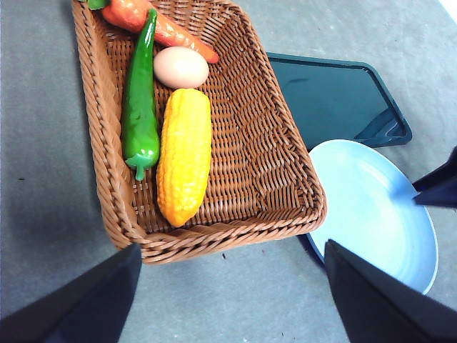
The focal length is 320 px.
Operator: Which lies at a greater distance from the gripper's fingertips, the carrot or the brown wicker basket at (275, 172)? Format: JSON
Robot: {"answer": "carrot"}
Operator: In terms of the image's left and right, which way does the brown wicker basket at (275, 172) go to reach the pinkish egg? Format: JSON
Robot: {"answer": "left"}
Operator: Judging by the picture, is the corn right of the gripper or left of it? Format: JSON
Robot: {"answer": "left"}
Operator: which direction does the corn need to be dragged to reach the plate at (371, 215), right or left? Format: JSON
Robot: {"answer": "right"}
